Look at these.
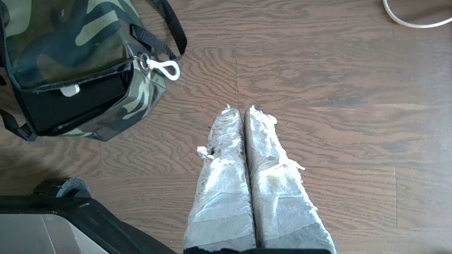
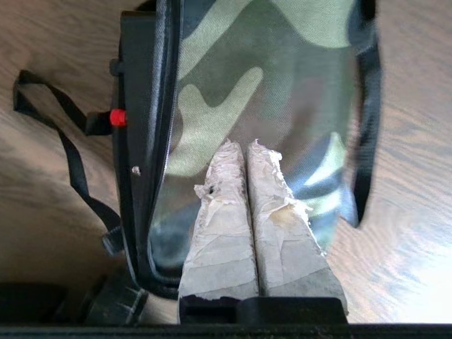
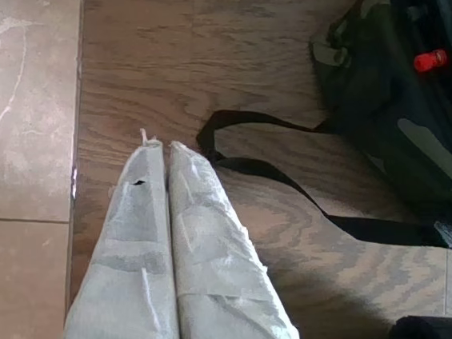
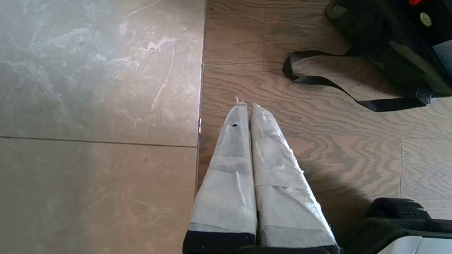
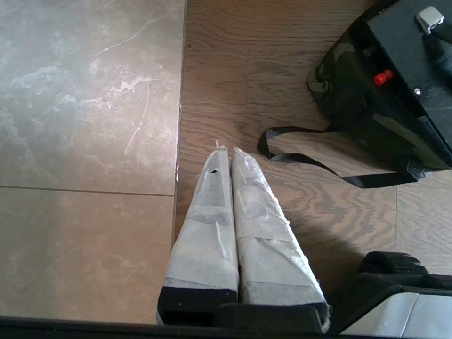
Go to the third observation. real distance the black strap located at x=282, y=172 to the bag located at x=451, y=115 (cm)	18
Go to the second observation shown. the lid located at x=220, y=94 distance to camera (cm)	23
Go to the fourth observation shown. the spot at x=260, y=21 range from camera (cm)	60
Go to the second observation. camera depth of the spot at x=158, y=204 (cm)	25
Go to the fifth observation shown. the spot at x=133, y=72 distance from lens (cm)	59
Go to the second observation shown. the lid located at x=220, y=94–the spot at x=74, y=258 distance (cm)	43
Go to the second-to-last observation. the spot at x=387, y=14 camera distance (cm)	47
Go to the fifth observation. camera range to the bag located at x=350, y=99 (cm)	54
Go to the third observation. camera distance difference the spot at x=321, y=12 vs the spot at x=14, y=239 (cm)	10
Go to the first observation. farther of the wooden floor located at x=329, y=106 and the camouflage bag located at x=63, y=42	wooden floor
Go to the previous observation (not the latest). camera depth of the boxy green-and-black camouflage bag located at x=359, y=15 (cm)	53
